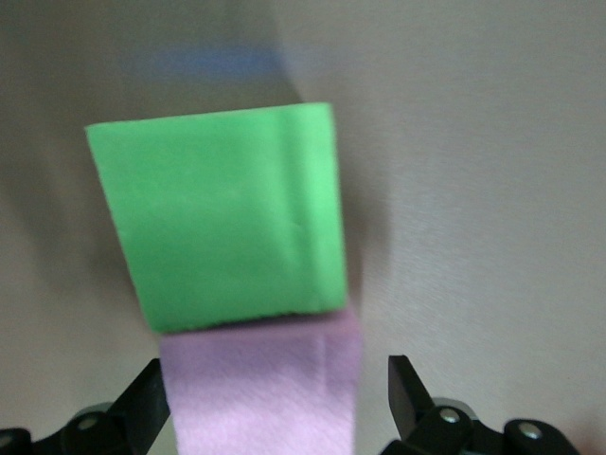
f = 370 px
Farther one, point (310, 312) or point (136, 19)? I'd go with point (136, 19).
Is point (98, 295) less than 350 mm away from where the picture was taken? Yes.
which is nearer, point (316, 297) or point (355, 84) Point (316, 297), I think.
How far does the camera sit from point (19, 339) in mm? Maybe 183 mm.
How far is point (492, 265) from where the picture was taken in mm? I'd estimate 171 mm.
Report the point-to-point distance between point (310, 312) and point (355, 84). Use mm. That's roughly 93 mm.
